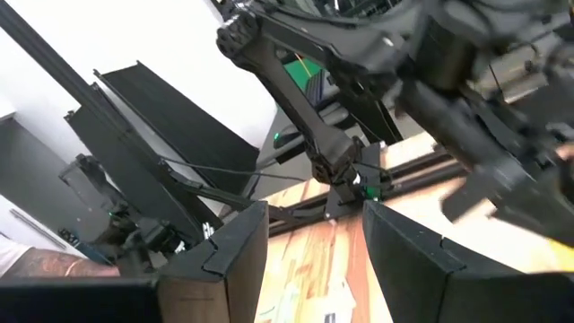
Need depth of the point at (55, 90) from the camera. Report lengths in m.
approx. 2.834 meters
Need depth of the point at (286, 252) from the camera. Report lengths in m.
approx. 0.635 meters
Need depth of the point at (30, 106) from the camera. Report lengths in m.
approx. 2.912 meters
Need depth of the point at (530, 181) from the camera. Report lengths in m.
approx. 0.203 meters
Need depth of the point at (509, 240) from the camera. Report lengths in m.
approx. 0.369 meters
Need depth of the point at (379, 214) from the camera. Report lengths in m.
approx. 0.090 meters
